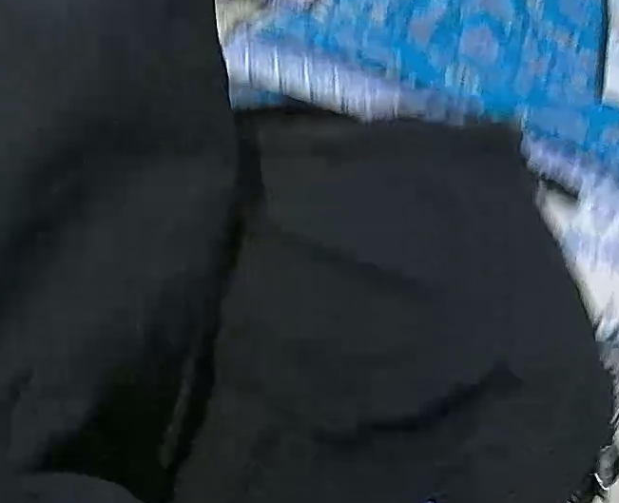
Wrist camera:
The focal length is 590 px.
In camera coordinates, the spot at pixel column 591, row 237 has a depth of 27.5 centimetres.
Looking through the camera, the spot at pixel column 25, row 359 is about 13.5 centimetres away.
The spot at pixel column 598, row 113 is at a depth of 37.5 centimetres.
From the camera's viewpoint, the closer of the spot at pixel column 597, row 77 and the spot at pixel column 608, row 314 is the spot at pixel column 608, row 314.
